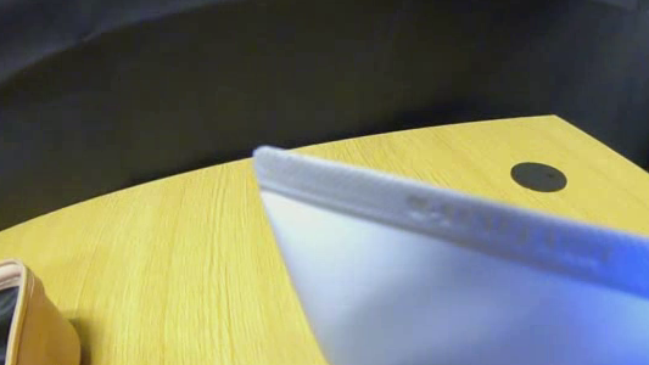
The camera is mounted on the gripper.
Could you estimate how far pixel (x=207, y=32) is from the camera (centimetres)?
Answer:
31.7 centimetres
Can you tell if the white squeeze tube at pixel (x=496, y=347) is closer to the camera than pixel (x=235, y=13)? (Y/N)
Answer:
Y
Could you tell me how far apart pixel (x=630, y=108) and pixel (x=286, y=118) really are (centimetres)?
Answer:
46.7 centimetres
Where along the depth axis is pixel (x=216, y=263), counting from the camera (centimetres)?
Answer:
26.7 centimetres
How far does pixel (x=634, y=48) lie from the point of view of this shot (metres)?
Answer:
0.365 metres
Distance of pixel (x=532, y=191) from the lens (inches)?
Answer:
11.7 inches
